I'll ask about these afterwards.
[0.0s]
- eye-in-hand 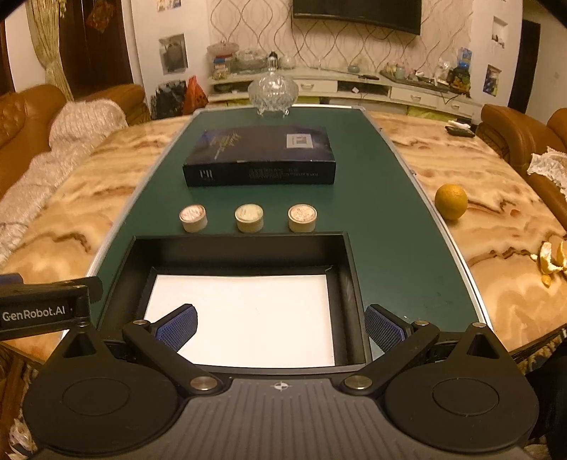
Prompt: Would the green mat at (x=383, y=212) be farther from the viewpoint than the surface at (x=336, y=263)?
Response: Yes

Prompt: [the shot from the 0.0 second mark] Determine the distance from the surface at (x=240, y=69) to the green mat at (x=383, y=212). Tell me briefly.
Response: Roughly 1.898m.

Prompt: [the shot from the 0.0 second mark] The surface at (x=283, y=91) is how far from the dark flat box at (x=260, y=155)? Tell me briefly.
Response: 0.349m

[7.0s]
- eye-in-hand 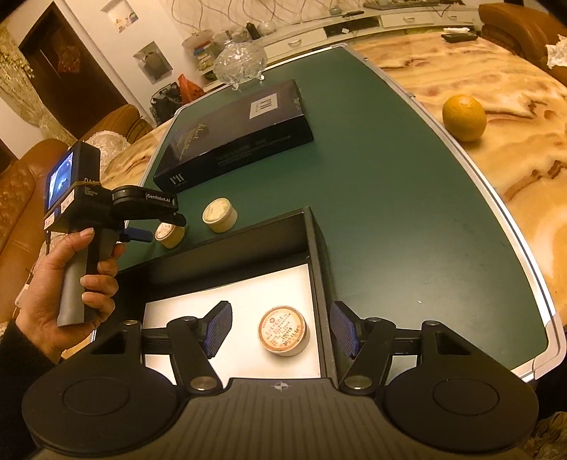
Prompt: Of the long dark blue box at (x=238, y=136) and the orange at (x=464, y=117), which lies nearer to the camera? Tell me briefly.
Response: The orange, I think.

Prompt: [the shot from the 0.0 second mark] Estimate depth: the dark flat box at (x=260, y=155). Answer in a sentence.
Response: The camera is 0.444m from the dark flat box at (x=260, y=155).

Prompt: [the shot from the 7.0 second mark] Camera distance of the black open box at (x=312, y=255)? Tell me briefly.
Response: Looks like 0.191m.

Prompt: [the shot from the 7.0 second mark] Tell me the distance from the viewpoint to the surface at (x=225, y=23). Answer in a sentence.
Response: The depth is 1.510m.

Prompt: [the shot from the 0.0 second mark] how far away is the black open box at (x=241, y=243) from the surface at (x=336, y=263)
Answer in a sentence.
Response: I get 0.117m.

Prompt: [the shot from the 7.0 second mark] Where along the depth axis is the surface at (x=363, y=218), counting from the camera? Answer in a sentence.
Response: The surface at (x=363, y=218) sits about 0.261m away.

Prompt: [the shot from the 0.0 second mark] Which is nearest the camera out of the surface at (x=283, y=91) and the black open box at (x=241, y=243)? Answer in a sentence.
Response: Pretty sure it's the black open box at (x=241, y=243).

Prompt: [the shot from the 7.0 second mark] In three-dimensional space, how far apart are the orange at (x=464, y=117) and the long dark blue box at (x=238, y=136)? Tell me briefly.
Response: 0.311m

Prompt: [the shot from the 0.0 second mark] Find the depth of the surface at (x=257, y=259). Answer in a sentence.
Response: I'd estimate 0.320m.

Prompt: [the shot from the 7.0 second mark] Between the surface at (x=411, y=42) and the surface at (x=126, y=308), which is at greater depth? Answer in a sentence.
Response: The surface at (x=411, y=42) is farther.

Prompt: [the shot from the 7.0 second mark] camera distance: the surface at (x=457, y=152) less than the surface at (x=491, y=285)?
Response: No

